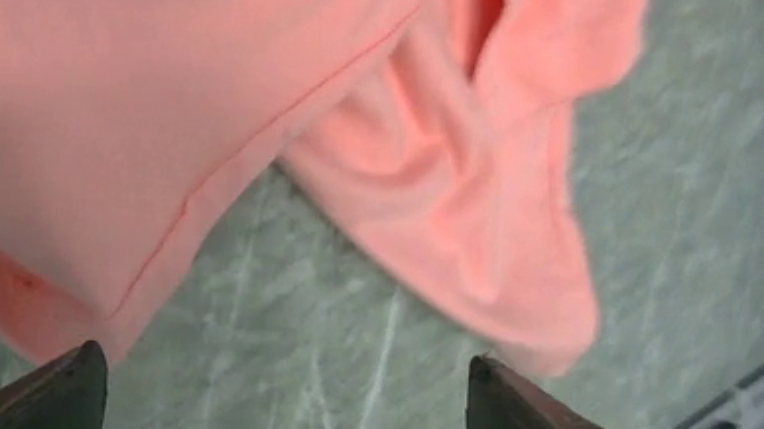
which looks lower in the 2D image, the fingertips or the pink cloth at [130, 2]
the fingertips
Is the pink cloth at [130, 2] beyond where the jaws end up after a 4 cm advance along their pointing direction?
yes
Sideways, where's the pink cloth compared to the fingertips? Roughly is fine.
left 4 cm
